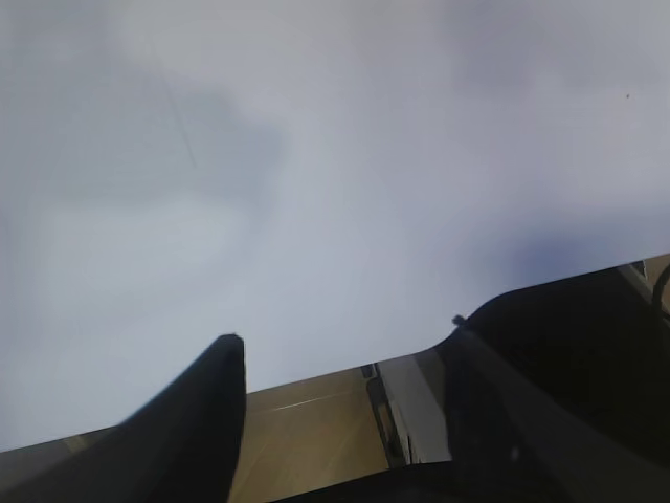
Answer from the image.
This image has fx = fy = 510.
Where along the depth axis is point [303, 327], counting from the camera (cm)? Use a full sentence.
The range from the camera to point [303, 327] is 31.7 cm.
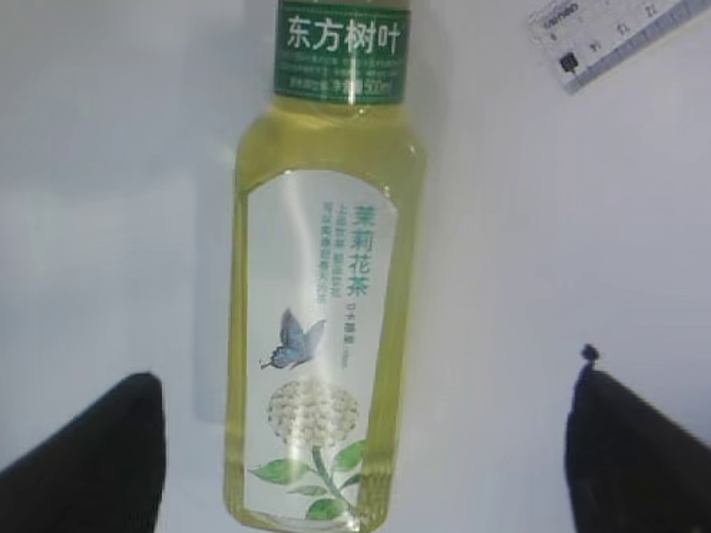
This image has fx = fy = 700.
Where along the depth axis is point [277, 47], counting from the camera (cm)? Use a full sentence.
The range from the camera to point [277, 47] is 20.9 cm.
